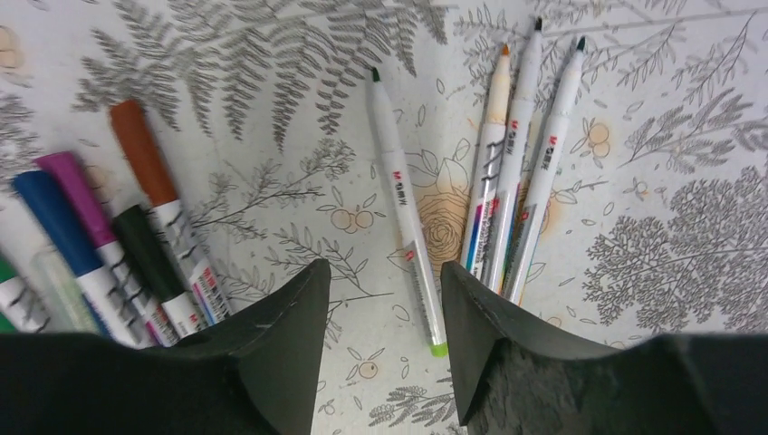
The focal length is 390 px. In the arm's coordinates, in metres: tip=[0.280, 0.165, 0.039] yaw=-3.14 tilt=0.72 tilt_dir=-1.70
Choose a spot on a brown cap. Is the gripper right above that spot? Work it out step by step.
Brown cap: pixel (129, 124)
Going straight down, the gripper lands at: (378, 249)
Error right in the image: about -0.098 m
Error up in the image: about 0.055 m
Image right, in the arm's axes = (cos(yaw), sin(yaw)) = (cos(-3.14), sin(-3.14)) = (-1.000, -0.002)
Image up, in the arm's axes = (-sin(yaw), cos(yaw)) = (0.002, -1.000)
Move = error right * image right + error up * image up = -0.098 * (-1.000, -0.002) + 0.055 * (0.002, -1.000) = (0.098, -0.055) m
New position = tip + move = (0.280, 0.165) + (0.098, -0.055) = (0.378, 0.110) m
Length of the move = sqrt(0.098^2 + (-0.055)^2) = 0.112 m
Lined up (within 0.02 m)? 0.112 >= 0.02, so no
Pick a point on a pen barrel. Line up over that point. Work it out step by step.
Pen barrel: pixel (393, 159)
Going straight down, the gripper lands at: (378, 249)
Error right in the image: about 0.007 m
Error up in the image: about 0.041 m
Image right, in the arm's axes = (cos(yaw), sin(yaw)) = (cos(-3.14), sin(-3.14)) = (-1.000, -0.002)
Image up, in the arm's axes = (-sin(yaw), cos(yaw)) = (0.002, -1.000)
Move = error right * image right + error up * image up = 0.007 * (-1.000, -0.002) + 0.041 * (0.002, -1.000) = (-0.007, -0.041) m
New position = tip + move = (0.280, 0.165) + (-0.007, -0.041) = (0.273, 0.124) m
Length of the move = sqrt((-0.007)^2 + (-0.041)^2) = 0.042 m
Already lined up (within 0.02 m)? 0.042 >= 0.02, so no
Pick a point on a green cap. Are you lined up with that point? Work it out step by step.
Green cap: pixel (148, 260)
Going straight down, the gripper lands at: (378, 249)
Error right in the image: about -0.096 m
Error up in the image: about 0.000 m
Image right, in the arm's axes = (cos(yaw), sin(yaw)) = (cos(-3.14), sin(-3.14)) = (-1.000, -0.002)
Image up, in the arm's axes = (-sin(yaw), cos(yaw)) = (0.002, -1.000)
Move = error right * image right + error up * image up = -0.096 * (-1.000, -0.002) + 0.000 * (0.002, -1.000) = (0.096, 0.000) m
New position = tip + move = (0.280, 0.165) + (0.096, 0.000) = (0.376, 0.165) m
Length of the move = sqrt(0.096^2 + 0.000^2) = 0.096 m
Lined up (within 0.02 m)? 0.096 >= 0.02, so no
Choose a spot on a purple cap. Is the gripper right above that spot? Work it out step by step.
Purple cap: pixel (57, 163)
Going straight down, the gripper lands at: (378, 249)
Error right in the image: about -0.125 m
Error up in the image: about 0.040 m
Image right, in the arm's axes = (cos(yaw), sin(yaw)) = (cos(-3.14), sin(-3.14)) = (-1.000, -0.002)
Image up, in the arm's axes = (-sin(yaw), cos(yaw)) = (0.002, -1.000)
Move = error right * image right + error up * image up = -0.125 * (-1.000, -0.002) + 0.040 * (0.002, -1.000) = (0.125, -0.040) m
New position = tip + move = (0.280, 0.165) + (0.125, -0.040) = (0.405, 0.125) m
Length of the move = sqrt(0.125^2 + (-0.040)^2) = 0.131 m
Lined up (within 0.02 m)? 0.131 >= 0.02, so no
